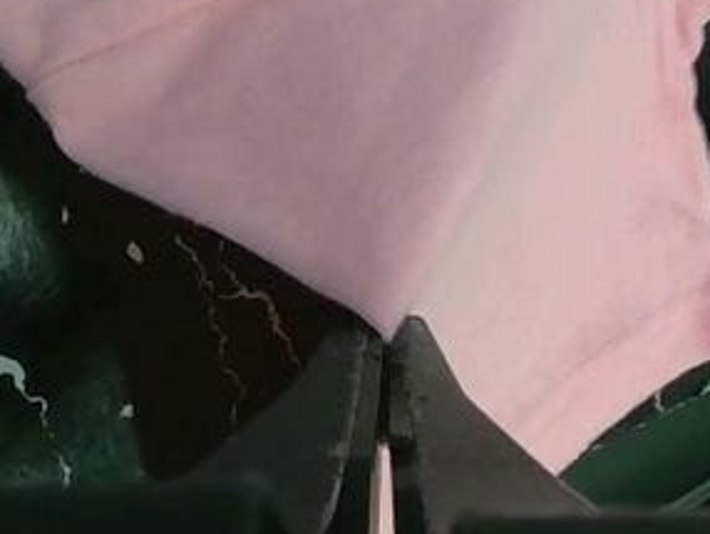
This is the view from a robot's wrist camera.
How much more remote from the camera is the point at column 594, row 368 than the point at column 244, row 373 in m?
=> 0.050
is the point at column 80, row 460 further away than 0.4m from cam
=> Nope
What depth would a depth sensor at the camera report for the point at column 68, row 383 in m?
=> 0.180
